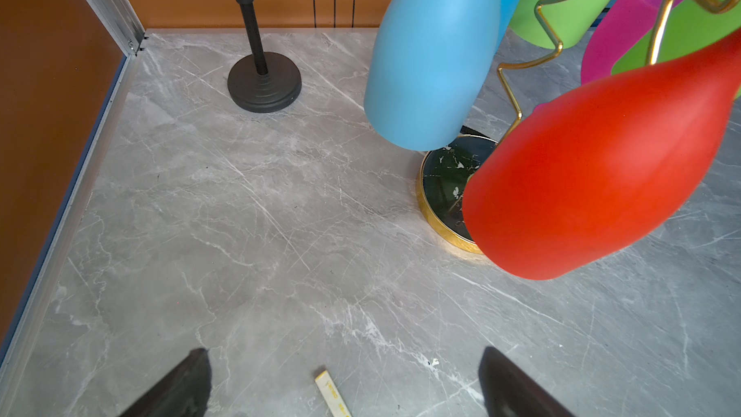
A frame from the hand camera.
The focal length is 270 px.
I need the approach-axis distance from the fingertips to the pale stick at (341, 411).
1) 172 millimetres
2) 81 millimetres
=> 2)
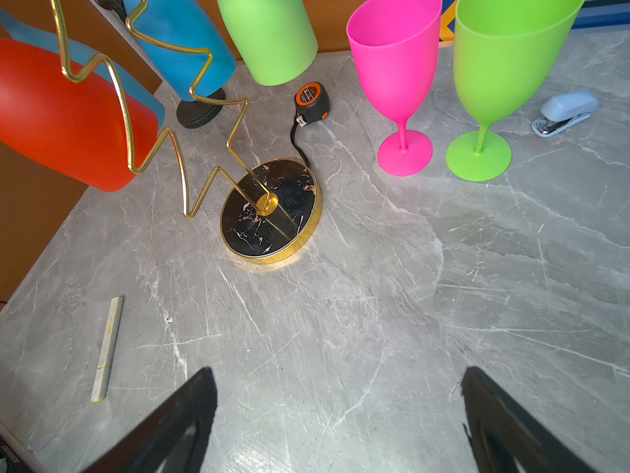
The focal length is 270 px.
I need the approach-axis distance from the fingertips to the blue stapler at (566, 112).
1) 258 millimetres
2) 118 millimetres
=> 1)
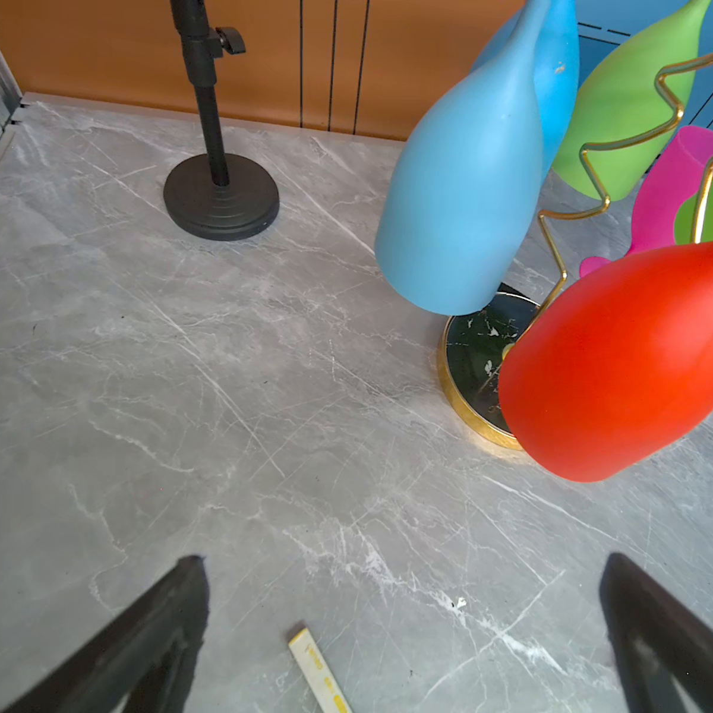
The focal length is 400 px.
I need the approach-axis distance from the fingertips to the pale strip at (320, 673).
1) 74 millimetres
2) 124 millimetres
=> 1)
